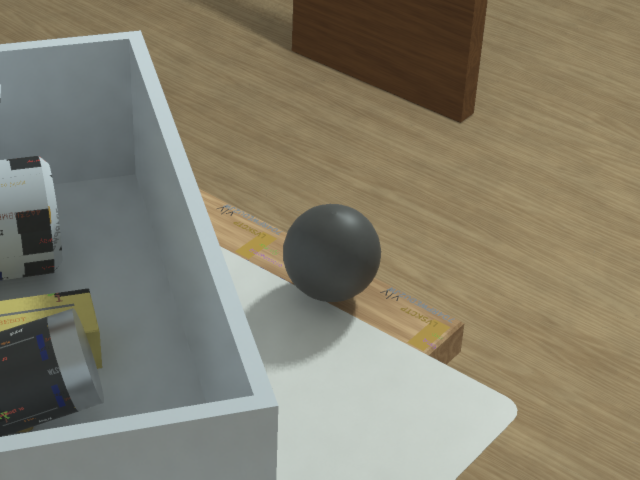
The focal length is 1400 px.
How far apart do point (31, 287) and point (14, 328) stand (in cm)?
15.0

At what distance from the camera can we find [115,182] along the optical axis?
3.469 ft

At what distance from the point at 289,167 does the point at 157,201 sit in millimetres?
1457

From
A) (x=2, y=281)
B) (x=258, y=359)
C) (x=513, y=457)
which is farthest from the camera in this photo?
(x=513, y=457)

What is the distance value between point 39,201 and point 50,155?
130 mm

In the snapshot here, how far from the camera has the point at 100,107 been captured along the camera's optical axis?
3.359 ft

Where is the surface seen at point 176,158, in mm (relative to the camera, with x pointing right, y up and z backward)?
(-90, 51, -876)

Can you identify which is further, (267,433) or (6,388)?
(6,388)

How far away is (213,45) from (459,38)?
54.1 cm

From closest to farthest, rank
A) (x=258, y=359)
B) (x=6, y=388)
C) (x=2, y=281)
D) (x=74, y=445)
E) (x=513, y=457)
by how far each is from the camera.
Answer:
(x=74, y=445) → (x=258, y=359) → (x=6, y=388) → (x=2, y=281) → (x=513, y=457)

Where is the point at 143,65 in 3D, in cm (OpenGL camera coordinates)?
(-12.2, 12.1, -96.7)

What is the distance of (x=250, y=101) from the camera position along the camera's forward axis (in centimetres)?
258.8

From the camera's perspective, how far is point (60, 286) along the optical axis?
37.61 inches

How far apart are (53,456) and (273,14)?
7.408ft

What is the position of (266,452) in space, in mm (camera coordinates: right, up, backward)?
(-28, -109, -719)

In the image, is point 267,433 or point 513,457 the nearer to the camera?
point 267,433

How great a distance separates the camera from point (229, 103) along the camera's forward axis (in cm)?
258.0

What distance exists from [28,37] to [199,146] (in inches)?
20.41

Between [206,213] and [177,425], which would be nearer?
[177,425]

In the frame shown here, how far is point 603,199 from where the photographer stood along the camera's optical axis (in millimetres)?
2377

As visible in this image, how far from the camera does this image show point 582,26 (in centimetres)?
287.5

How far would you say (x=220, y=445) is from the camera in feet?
2.319

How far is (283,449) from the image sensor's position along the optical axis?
33.22 inches
